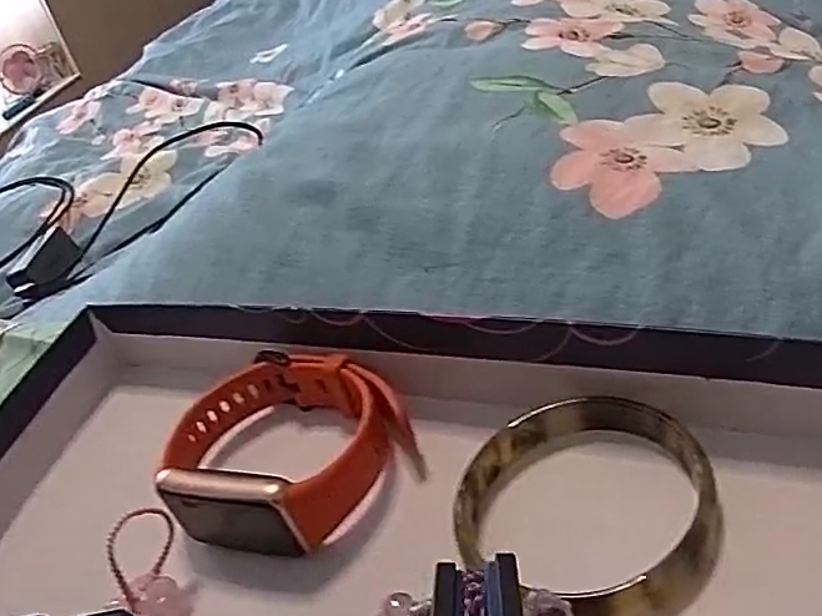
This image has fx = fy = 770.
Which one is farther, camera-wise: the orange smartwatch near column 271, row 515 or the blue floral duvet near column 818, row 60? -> the blue floral duvet
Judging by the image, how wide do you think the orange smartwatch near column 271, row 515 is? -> roughly 0.068 m
